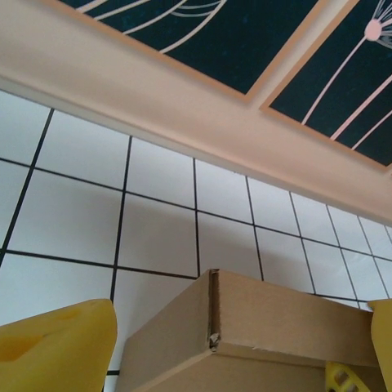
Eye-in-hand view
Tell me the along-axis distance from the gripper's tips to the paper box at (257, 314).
82 mm
